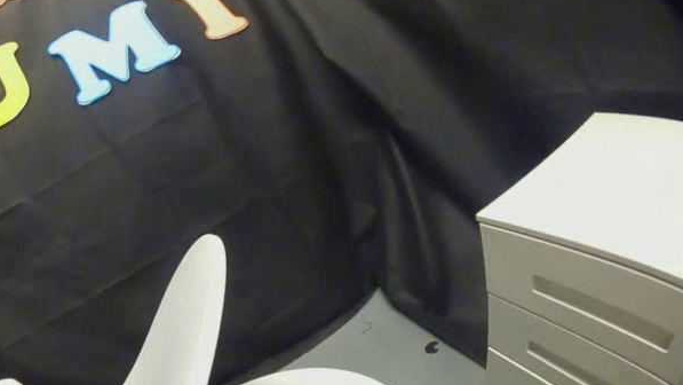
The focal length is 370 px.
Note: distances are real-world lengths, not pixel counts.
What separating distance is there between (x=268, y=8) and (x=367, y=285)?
1226 mm

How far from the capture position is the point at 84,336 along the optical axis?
2.659 feet

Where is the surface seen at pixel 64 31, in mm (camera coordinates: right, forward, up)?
(-796, 863, 652)

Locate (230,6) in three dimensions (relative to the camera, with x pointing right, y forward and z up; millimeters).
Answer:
(-320, 1160, 780)

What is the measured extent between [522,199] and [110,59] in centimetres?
115.0

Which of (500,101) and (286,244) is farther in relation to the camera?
(286,244)

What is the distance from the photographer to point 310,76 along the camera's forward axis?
122.3 cm

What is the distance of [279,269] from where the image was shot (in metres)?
1.196

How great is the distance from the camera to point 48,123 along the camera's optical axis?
2.687ft

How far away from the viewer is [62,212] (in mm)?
820

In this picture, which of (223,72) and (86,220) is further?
(223,72)

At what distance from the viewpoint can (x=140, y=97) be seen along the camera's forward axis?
98.8 cm

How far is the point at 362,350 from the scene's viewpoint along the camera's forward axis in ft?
3.680

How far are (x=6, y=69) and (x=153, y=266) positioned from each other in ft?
2.862

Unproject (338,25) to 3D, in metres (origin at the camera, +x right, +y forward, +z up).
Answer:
(0.035, 1.100, 0.605)

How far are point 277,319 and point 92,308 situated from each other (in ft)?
2.003

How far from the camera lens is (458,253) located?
1.094 metres

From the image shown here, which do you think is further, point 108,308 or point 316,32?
point 316,32

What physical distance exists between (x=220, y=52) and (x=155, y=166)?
49.9 cm

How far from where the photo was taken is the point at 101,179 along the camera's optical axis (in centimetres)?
89.8

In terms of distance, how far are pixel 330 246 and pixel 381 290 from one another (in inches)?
11.10
